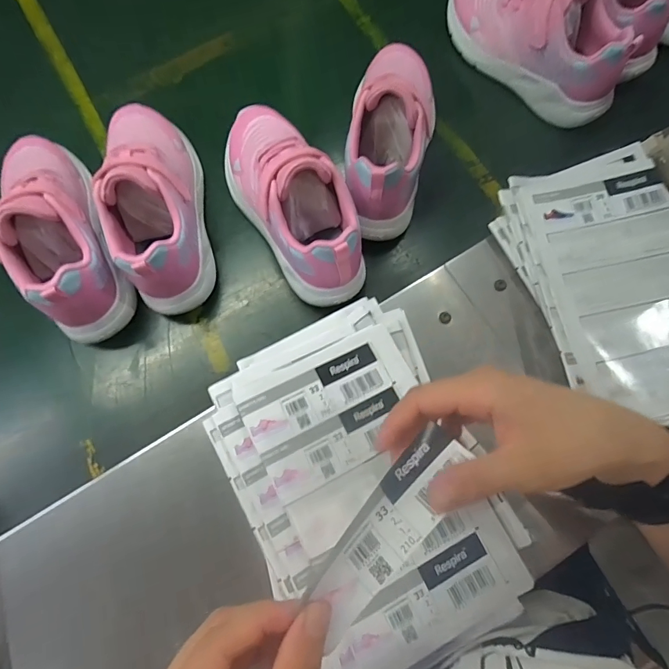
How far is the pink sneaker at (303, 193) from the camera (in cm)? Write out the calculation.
Opposite edges: (239, 111), (358, 293)
Physical size across the line of sight ~ 21.1 cm
Size in the image = sqrt((358 - 239)**2 + (293 - 111)**2) = 217 px
Focal length ~ 420 px
Depth = focal length * physical size / size in the image = 420 * 21.1 / 217 = 40.8 cm
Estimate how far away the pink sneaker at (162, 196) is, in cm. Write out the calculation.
Opposite edges: (137, 103), (166, 315)
Physical size across the line of sight ~ 20.9 cm
Size in the image = sqrt((166 - 137)**2 + (315 - 103)**2) = 214 px
Depth = focal length * physical size / size in the image = 420 * 20.9 / 214 = 41.0 cm
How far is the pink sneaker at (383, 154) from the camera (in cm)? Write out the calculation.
Opposite edges: (406, 44), (371, 240)
Physical size across the line of sight ~ 20.0 cm
Size in the image = sqrt((406 - 371)**2 + (240 - 44)**2) = 199 px
Depth = focal length * physical size / size in the image = 420 * 20.0 / 199 = 42.2 cm
